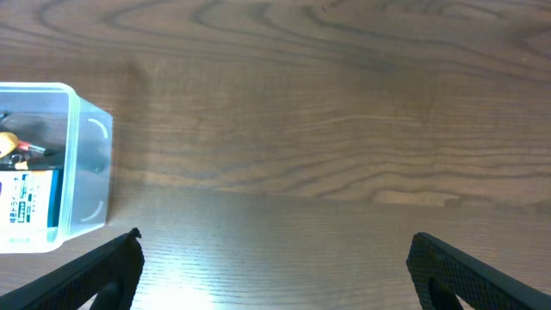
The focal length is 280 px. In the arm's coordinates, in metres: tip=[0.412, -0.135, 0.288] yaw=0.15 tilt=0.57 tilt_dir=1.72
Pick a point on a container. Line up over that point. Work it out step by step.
Container: pixel (54, 120)
Spot straight below the gripper: (273, 210)
Error right in the picture ≈ -0.317 m
Error up in the picture ≈ 0.125 m
Picture right, in the arm's axes = (cos(yaw), sin(yaw)) = (cos(0.15), sin(0.15)) = (0.989, 0.149)
Picture up, in the arm's axes = (-sin(yaw), cos(yaw)) = (-0.149, 0.989)
Move = error right × picture right + error up × picture up = -0.317 × (0.989, 0.149) + 0.125 × (-0.149, 0.989) = (-0.332, 0.076) m
Goal = tip + move = (0.412, -0.135) + (-0.332, 0.076) = (0.080, -0.059) m
Length of the move = √((-0.332)² + 0.076²) = 0.341 m
Lined up before the move (within 0.02 m)? 0.341 ≥ 0.02, so no
